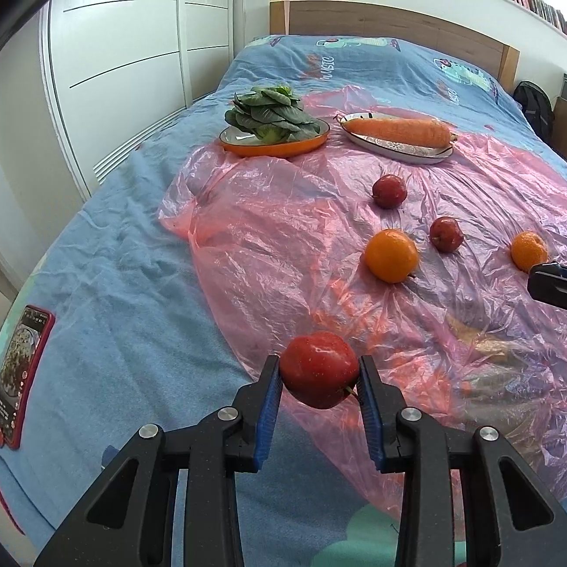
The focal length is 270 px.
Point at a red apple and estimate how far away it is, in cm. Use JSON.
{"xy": [319, 370], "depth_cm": 10.2}
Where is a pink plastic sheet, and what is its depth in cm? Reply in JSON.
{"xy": [281, 244], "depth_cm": 20.1}
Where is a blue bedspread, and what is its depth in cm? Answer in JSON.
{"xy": [111, 284], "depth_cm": 19.6}
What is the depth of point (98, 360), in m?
0.155
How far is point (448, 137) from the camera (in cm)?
35.2
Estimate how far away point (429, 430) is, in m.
0.069
